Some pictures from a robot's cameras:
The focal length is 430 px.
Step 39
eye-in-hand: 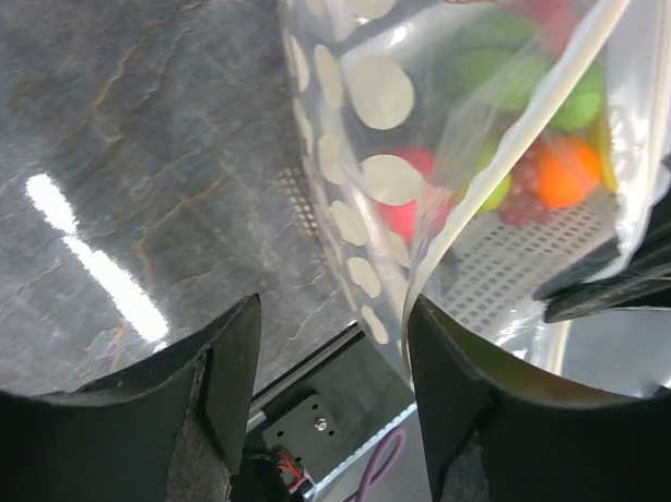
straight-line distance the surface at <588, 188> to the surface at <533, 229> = 65mm
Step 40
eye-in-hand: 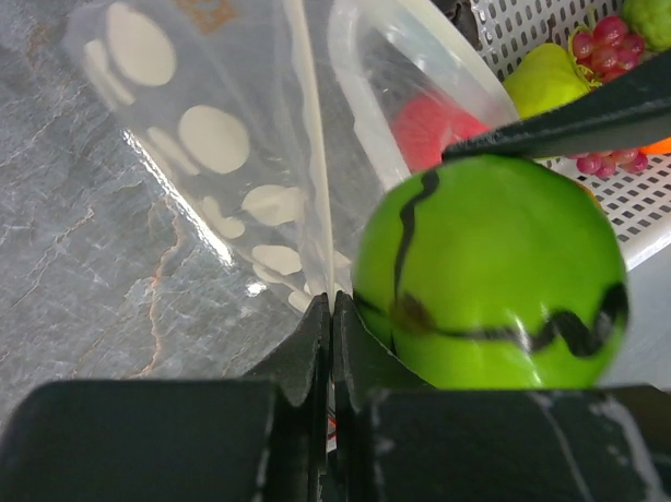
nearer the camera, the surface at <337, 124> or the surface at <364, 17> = the surface at <364, 17>
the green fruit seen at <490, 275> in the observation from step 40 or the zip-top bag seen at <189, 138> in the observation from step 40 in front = the green fruit
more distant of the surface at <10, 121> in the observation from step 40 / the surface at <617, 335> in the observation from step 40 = the surface at <10, 121> in the observation from step 40
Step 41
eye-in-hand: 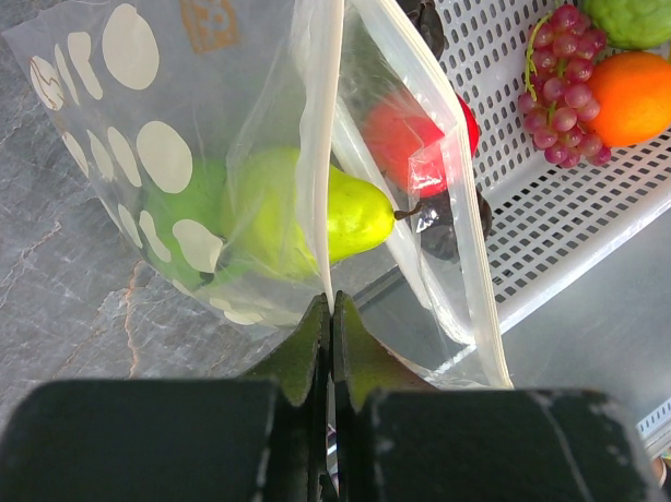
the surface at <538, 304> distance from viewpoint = 319mm
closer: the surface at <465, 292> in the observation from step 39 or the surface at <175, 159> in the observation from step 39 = the surface at <175, 159> in the observation from step 39
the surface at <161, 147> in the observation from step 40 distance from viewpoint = 297mm
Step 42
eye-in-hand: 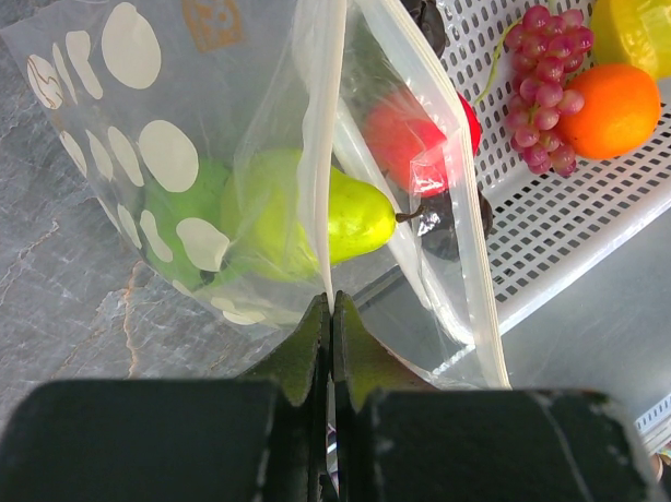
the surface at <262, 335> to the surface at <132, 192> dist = 190mm
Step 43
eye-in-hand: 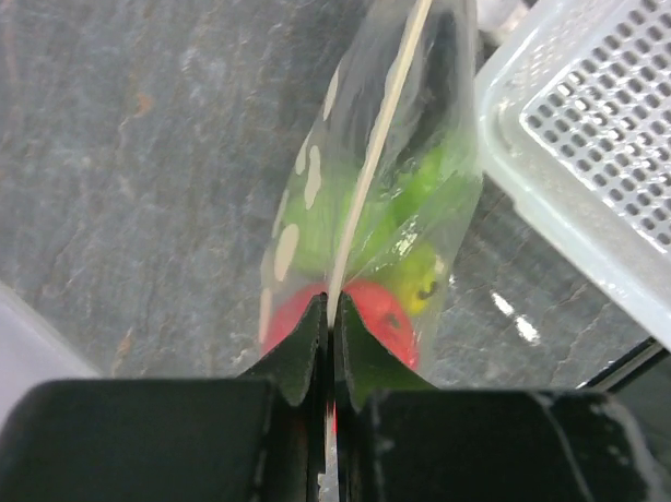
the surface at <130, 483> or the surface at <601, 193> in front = the surface at <130, 483>
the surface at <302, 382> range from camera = 78mm
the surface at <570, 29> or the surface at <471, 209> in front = the surface at <570, 29>
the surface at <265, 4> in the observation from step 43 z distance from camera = 326mm
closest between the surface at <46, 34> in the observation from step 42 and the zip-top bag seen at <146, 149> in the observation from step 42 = the zip-top bag seen at <146, 149> in the observation from step 42
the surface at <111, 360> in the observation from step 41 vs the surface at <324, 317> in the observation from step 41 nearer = the surface at <324, 317> in the observation from step 41
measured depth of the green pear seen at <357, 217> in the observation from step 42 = 207mm
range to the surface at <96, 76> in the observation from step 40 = 271mm
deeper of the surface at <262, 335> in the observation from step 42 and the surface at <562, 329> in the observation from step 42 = the surface at <562, 329> in the observation from step 42
